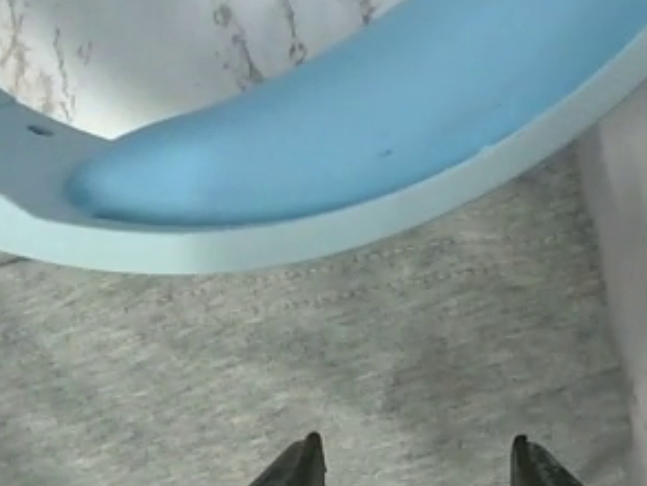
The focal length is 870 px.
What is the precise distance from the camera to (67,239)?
0.12m

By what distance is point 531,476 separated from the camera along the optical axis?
12.1 centimetres

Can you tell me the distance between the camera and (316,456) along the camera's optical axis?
14.0 centimetres

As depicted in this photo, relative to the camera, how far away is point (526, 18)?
4.39 inches

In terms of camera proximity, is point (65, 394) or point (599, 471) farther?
point (65, 394)

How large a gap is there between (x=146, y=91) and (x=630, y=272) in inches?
3.89

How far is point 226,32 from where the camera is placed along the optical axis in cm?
16.9

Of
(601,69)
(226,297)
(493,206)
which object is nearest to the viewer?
(601,69)

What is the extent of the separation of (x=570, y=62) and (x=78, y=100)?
4.28 inches

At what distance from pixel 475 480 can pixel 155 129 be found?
91 mm

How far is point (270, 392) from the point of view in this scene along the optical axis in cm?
18.0

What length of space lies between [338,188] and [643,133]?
0.196 feet

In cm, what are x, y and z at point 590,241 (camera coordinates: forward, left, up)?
(15.1, -4.8, 0.0)

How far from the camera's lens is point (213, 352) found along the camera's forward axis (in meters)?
0.18

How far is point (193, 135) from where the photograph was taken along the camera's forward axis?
0.13 meters

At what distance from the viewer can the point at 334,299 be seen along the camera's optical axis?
17.1 centimetres

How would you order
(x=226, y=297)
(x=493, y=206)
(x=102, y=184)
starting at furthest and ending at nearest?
(x=226, y=297) > (x=493, y=206) > (x=102, y=184)

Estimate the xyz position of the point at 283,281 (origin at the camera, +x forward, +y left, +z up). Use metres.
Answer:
(0.174, 0.008, -0.008)

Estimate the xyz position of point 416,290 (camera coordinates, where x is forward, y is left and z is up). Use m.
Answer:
(0.165, -0.018, -0.009)

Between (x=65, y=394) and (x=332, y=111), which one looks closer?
(x=332, y=111)

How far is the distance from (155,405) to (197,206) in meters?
0.08

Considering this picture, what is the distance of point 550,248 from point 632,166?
20 mm

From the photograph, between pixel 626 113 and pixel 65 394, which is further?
pixel 65 394
